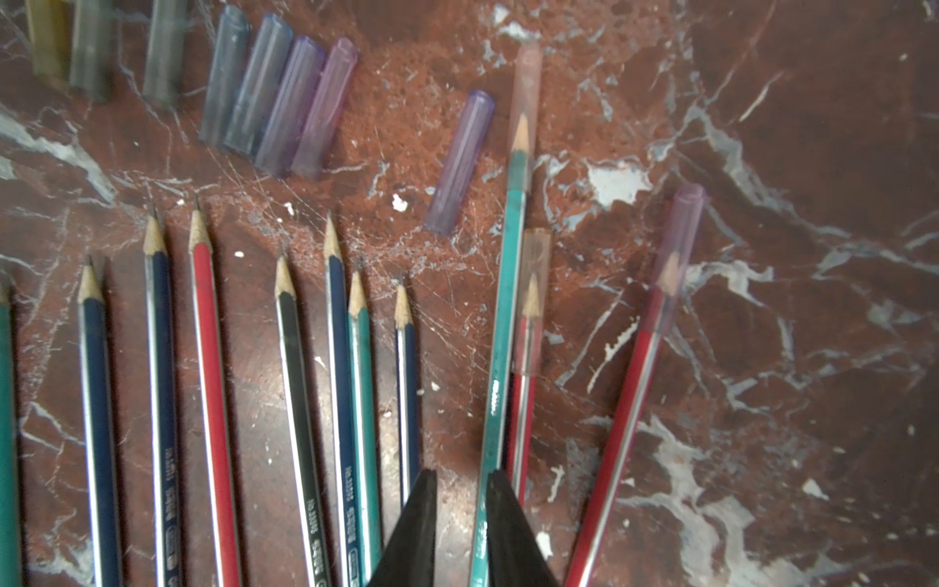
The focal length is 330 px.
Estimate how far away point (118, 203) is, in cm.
13.1
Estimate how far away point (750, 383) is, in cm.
11.4
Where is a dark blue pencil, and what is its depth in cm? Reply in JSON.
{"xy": [93, 328], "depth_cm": 12.6}
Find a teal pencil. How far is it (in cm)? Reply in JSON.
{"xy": [360, 331], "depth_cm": 11.8}
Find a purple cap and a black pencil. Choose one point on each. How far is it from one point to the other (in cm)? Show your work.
Purple cap: pixel (477, 111), depth ≈ 11.5 cm
Black pencil: pixel (288, 319), depth ≈ 12.0 cm
Offset in the image plane ≈ 9.6 cm
Depth offset = 12.0 − 11.5 = 0.5 cm
Distance = √(offset in the image plane² + depth offset²) = √(9.6² + 0.5²) = 9.6 cm
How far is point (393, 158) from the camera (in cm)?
12.3
